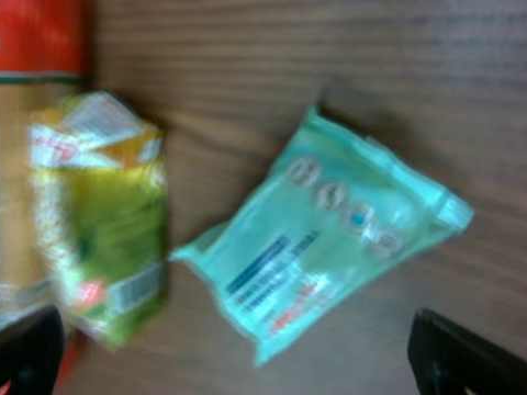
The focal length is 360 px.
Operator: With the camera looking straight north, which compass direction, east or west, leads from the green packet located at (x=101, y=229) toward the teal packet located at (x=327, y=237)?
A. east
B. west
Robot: A
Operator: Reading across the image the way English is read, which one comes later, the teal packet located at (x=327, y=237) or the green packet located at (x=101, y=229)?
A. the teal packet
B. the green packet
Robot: A
